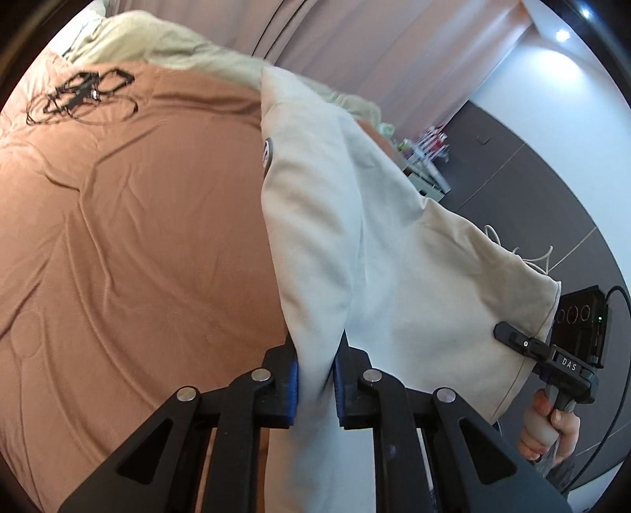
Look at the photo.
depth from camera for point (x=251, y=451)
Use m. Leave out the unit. 0.046
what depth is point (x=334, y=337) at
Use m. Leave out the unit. 0.095
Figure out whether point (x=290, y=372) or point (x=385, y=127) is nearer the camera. point (x=290, y=372)
